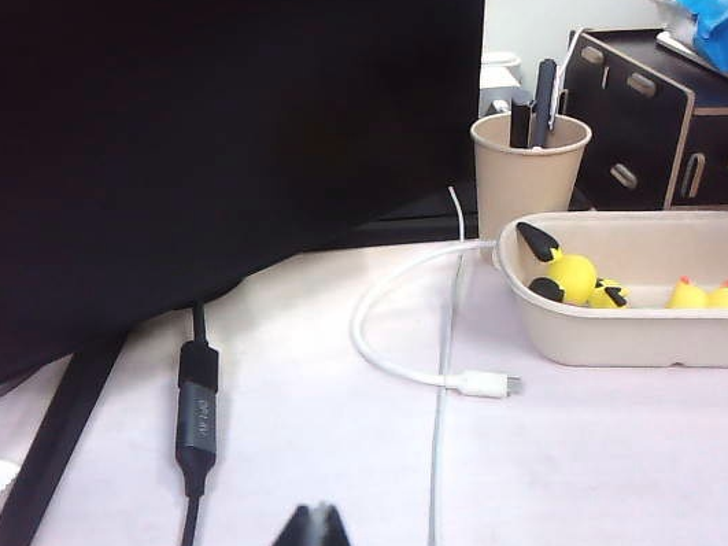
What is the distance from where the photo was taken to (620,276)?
1.306ft

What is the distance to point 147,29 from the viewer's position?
260 millimetres

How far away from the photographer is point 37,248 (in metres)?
0.269

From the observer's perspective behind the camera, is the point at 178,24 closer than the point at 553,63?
Yes

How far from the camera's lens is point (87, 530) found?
0.266 meters

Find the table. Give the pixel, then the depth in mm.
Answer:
(588, 497), 266 mm

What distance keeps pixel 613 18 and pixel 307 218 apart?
39.1 cm

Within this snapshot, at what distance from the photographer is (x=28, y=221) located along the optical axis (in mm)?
261

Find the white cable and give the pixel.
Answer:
[483, 384]

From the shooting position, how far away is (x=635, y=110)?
1.392 ft

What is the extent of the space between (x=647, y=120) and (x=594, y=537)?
278 millimetres

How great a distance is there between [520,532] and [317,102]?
0.228 m

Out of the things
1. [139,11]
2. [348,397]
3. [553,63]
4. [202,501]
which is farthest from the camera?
[553,63]

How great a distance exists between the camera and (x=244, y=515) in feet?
0.881

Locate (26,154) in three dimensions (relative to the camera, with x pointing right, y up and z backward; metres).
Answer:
(-0.132, 0.047, -0.250)

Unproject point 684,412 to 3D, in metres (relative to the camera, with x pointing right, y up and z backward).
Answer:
(0.159, -0.069, -0.306)

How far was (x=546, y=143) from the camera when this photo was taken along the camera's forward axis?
1.387ft

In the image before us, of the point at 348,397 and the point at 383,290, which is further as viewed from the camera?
the point at 383,290

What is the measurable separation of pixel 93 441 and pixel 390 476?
14.7 centimetres
